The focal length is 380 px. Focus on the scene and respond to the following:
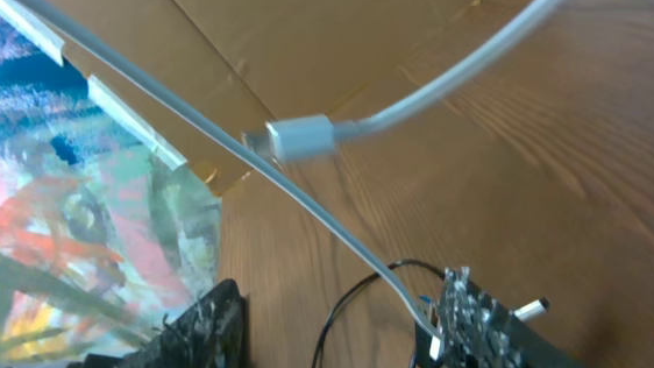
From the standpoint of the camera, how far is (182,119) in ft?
2.458

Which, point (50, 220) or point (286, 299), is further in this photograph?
point (50, 220)

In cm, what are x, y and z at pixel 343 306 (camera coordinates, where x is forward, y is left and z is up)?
(40.8, -1.8, -13.2)

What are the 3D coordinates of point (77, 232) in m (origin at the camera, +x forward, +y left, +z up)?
(0.832, 0.550, -0.107)

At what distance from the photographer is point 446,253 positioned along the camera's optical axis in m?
0.376

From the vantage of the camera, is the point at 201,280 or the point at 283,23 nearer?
the point at 283,23

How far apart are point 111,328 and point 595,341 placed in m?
1.067

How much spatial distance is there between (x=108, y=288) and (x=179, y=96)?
0.526 metres

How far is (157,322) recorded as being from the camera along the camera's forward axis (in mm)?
998

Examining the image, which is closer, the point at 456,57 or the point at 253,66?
the point at 456,57

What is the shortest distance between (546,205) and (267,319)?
336 mm

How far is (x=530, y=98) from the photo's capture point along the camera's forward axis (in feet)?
1.495

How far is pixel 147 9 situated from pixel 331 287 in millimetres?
563

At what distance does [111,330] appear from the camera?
3.210 feet

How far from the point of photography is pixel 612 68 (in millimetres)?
410

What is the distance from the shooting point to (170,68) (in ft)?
2.288

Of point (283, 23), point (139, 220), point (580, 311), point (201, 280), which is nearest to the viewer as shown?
point (580, 311)

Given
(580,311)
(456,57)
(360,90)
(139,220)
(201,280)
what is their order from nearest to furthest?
(580,311) < (456,57) < (360,90) < (139,220) < (201,280)

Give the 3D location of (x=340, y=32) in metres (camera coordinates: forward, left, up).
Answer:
(0.717, -0.026, 0.291)

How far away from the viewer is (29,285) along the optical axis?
87.2 cm

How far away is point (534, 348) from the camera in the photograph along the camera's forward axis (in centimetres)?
6.2

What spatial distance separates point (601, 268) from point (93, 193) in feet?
2.853

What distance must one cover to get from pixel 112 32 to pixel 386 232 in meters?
0.586
